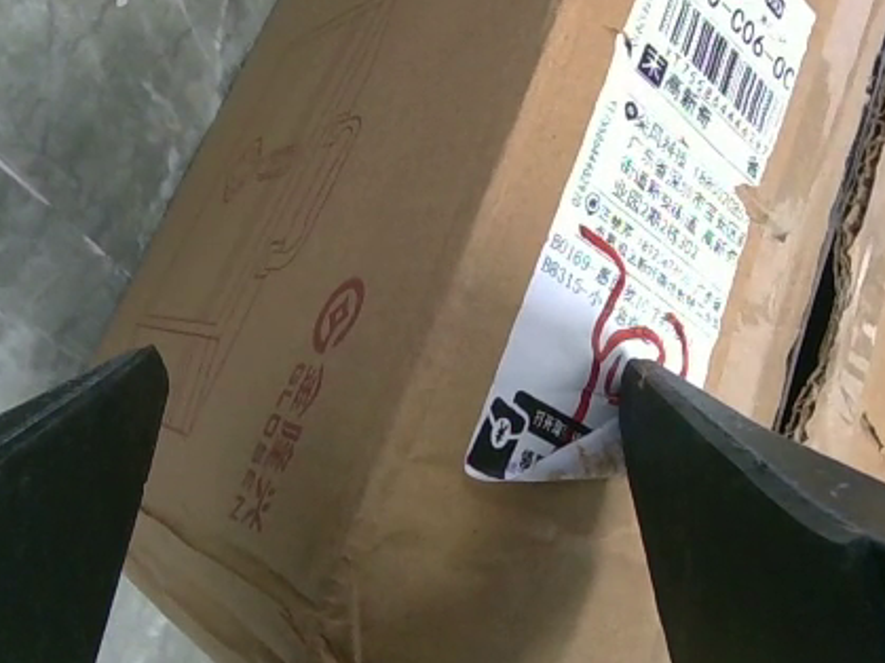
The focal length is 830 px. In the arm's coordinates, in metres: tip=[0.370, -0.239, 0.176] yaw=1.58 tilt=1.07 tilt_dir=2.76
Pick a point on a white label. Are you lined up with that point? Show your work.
White label: at (641, 254)
Where the gripper would land if it went straight down: (386, 373)
Error right in the image ≈ 0.039 m
Error up in the image ≈ 0.023 m
Image right, in the arm's axes = (cos(yaw), sin(yaw)) = (cos(1.58), sin(1.58)) = (-0.009, 1.000)
Image up, in the arm's axes = (-sin(yaw), cos(yaw)) = (-1.000, -0.009)
Move = error right · image right + error up · image up = 0.039 · (-0.009, 1.000) + 0.023 · (-1.000, -0.009) = (-0.023, 0.039) m
Goal = tip + move = (0.370, -0.239) + (-0.023, 0.039) = (0.347, -0.200) m
Length of the move = √((-0.023)² + 0.039²) = 0.045 m
Lined up (within 0.02 m)? 0.045 ≥ 0.02, so no
